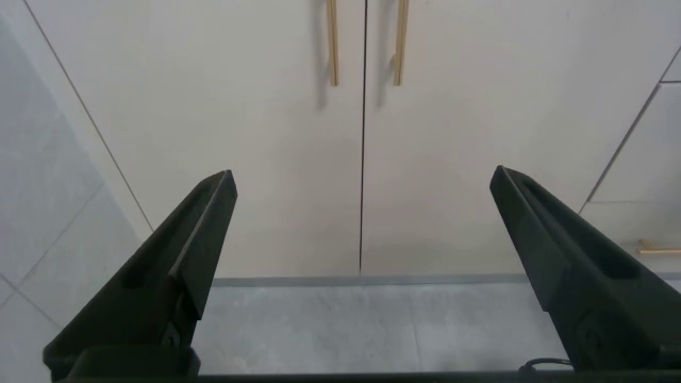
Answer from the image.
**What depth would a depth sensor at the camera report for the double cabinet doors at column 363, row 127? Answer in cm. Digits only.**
51.5

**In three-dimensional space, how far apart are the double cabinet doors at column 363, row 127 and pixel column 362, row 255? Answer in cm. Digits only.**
30.7

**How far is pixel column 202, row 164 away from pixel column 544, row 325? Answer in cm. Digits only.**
81.0

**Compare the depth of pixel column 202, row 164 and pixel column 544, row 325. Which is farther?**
pixel column 544, row 325

